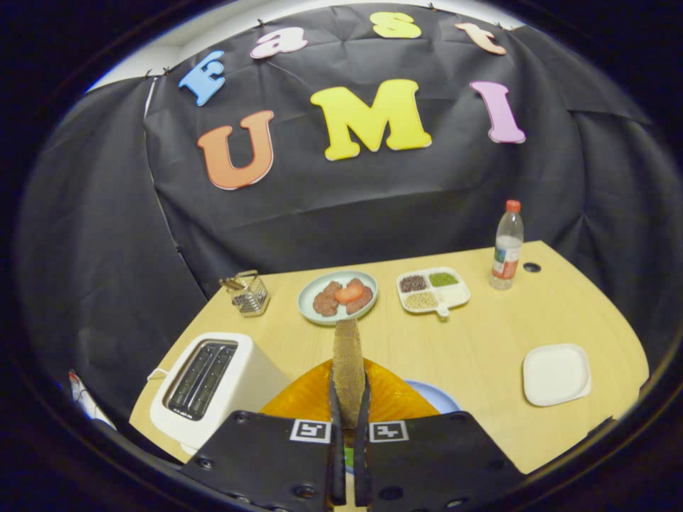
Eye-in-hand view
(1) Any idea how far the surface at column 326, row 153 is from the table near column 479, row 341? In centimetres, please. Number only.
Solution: 72.6
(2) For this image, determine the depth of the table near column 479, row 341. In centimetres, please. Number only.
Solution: 33.7
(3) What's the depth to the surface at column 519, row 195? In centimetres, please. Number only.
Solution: 63.0
